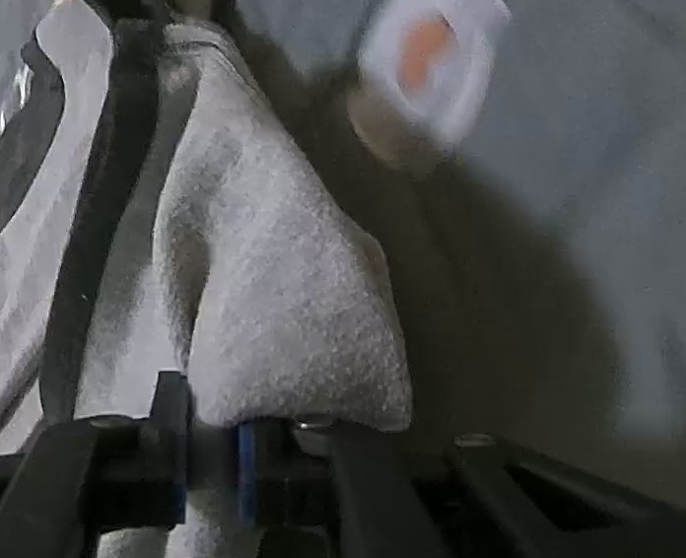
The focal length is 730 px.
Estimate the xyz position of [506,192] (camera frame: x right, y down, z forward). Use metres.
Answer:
(0.041, -0.021, 0.181)

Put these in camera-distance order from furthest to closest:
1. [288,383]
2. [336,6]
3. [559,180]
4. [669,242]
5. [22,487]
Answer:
[336,6] → [559,180] → [669,242] → [288,383] → [22,487]

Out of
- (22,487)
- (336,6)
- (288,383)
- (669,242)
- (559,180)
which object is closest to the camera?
(22,487)

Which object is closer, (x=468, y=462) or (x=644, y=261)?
(x=468, y=462)

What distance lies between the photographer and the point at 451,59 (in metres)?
0.20

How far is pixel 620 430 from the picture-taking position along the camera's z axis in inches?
5.70

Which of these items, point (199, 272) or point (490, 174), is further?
point (490, 174)

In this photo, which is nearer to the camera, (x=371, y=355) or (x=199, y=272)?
(x=371, y=355)

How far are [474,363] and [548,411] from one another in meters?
0.02

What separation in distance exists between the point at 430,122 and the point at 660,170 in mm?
72

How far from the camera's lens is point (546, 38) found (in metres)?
0.18

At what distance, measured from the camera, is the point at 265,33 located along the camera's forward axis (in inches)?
11.11

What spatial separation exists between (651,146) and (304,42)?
5.79 inches

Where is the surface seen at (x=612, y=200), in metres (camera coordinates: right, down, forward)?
(0.063, -0.017, 0.161)

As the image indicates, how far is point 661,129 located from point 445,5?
8.6 cm

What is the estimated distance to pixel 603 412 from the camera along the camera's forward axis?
14.8cm

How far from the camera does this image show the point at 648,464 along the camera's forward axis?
138 millimetres

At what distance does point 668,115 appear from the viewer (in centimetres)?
15.4

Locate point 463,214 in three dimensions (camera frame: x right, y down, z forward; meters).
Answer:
(0.032, -0.016, 0.189)

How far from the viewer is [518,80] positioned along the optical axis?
0.611 ft

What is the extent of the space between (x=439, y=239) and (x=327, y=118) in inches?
2.73

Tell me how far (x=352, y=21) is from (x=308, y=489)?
0.19 meters

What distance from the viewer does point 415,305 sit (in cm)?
19.2
